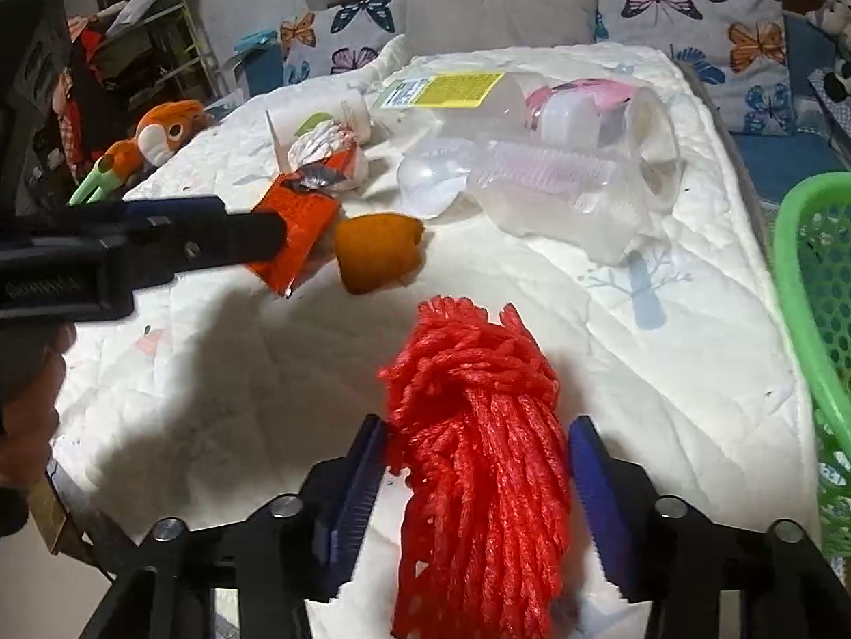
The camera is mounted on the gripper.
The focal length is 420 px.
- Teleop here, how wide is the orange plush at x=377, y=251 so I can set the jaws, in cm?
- That'd be about 4.3 centimeters.
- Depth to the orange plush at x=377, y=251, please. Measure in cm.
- It's about 20.2 centimeters away.
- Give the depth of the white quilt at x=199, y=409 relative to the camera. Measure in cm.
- Maybe 17.3 centimeters.
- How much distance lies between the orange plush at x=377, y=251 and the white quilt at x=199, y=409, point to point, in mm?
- About 122 millimeters, straight-line.
